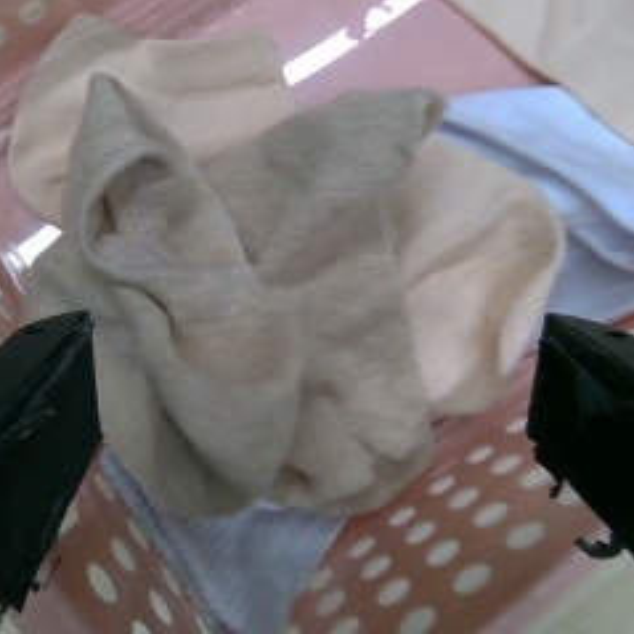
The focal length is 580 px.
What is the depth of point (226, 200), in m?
0.162
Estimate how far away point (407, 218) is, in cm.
17.1
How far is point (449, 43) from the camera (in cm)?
20.8
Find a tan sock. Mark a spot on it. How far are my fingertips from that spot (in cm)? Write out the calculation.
Where the fingertips would meet: pixel (311, 354), depth ≈ 11.4 cm
Tan sock: pixel (303, 187), depth ≈ 14.5 cm
Ahead = object depth − fingertip depth = 14.5 − 11.4 = 3.1 cm
Right of the fingertips ≈ 0.1 cm
Down from the fingertips ≈ -4.0 cm
Straight-line distance = √(ahead² + right² + down²) = √(3.1² + 0.1² + (-4.0)²) = 5.1 cm
